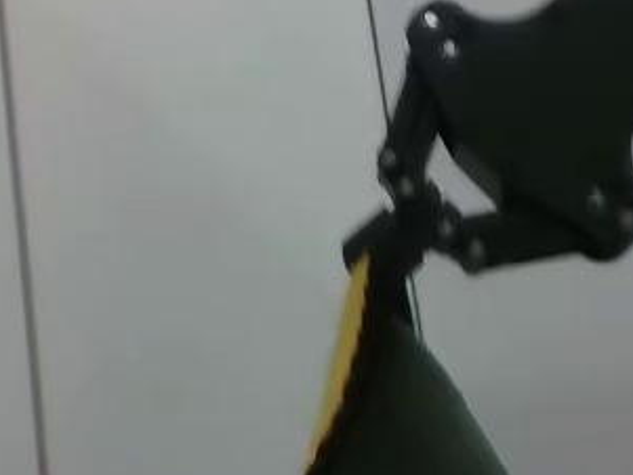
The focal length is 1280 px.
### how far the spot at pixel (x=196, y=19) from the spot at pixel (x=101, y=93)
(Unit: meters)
It comes to 0.119 m.

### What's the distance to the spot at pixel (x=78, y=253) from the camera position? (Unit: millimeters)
I'd estimate 687 mm.

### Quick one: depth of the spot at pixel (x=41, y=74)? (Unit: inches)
Looks like 27.2 in.

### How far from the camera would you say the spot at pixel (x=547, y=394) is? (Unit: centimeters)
93.1 cm from the camera.

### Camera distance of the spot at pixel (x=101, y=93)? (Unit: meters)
0.729 m or so.

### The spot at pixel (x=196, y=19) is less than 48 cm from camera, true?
No

